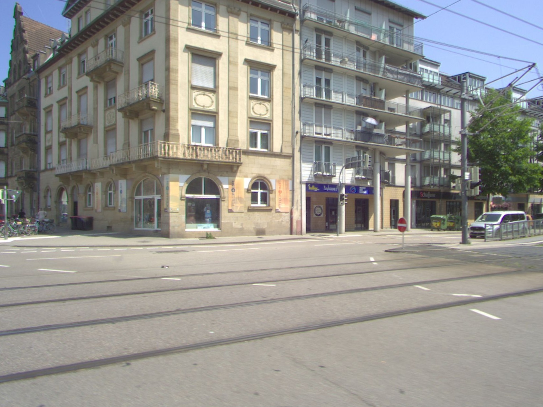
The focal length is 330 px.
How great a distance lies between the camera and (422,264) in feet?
32.7

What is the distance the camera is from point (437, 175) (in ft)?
122

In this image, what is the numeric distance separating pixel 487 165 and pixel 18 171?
5256cm

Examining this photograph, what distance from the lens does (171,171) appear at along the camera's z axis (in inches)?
810

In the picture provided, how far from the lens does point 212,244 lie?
1946cm

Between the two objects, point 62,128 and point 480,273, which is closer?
point 480,273

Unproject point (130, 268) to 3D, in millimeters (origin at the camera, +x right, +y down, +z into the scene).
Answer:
(-3940, 1751, 9494)

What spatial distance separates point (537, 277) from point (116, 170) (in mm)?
23458

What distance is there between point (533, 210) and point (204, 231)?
160 ft

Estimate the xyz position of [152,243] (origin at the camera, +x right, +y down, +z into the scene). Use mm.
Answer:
(-6555, 2100, 18636)

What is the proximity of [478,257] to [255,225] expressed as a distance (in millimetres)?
14149

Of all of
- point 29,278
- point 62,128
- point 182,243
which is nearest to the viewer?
point 29,278

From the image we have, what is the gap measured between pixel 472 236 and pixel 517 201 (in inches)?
1166

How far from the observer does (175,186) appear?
20666 mm

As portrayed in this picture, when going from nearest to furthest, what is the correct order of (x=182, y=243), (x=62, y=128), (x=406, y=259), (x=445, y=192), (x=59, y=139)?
(x=406, y=259) < (x=182, y=243) < (x=62, y=128) < (x=59, y=139) < (x=445, y=192)

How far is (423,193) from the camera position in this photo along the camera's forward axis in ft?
117

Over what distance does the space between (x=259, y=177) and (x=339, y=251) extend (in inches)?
412

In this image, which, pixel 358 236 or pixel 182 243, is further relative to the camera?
pixel 358 236

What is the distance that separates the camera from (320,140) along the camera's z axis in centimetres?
2536

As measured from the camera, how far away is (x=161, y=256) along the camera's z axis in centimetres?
1276

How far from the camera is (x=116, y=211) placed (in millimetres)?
24884

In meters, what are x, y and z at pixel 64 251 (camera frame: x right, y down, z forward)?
(-8.66, 1.96, 14.36)

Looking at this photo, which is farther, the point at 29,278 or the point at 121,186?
the point at 121,186
